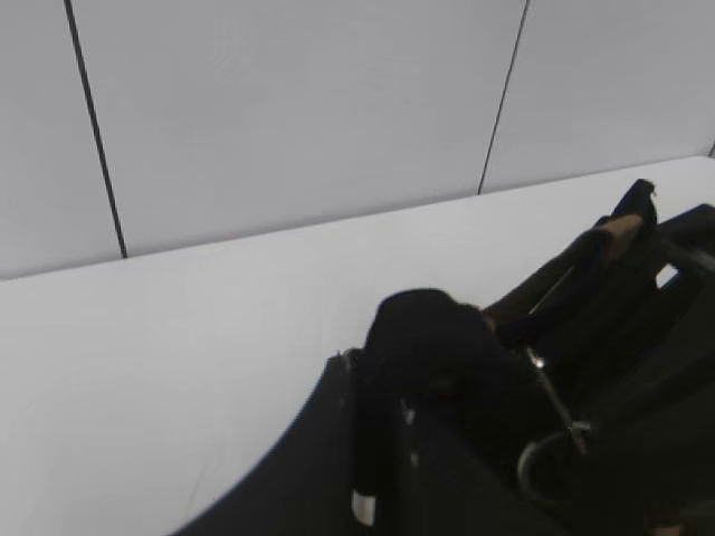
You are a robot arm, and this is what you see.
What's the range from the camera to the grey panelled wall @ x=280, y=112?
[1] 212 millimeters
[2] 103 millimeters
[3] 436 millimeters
[3] 436 millimeters
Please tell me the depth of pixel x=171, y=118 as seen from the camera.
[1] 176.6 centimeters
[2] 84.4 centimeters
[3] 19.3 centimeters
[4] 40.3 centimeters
[4] 40.3 centimeters
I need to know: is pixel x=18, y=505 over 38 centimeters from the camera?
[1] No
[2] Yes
[1] No
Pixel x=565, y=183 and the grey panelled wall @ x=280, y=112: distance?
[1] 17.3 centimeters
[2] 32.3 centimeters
[2] 32.3 centimeters
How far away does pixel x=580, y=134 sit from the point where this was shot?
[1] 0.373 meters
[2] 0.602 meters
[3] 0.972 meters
[2] 0.602 meters
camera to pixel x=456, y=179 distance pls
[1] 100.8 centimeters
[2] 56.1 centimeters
[2] 56.1 centimeters
